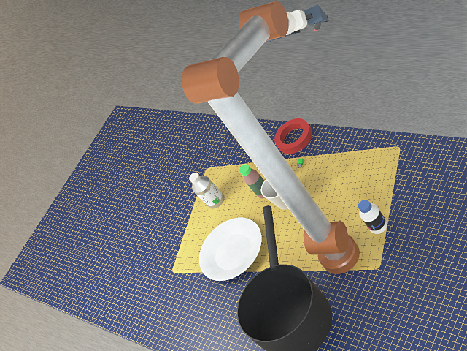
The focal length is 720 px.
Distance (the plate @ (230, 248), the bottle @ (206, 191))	0.19 metres.
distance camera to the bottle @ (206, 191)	2.09 metres.
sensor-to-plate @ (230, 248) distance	2.02 metres.
